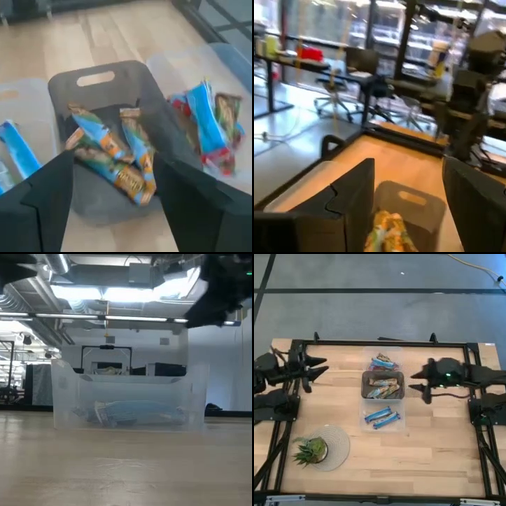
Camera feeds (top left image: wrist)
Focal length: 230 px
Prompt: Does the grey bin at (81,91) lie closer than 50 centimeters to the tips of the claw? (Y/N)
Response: Y

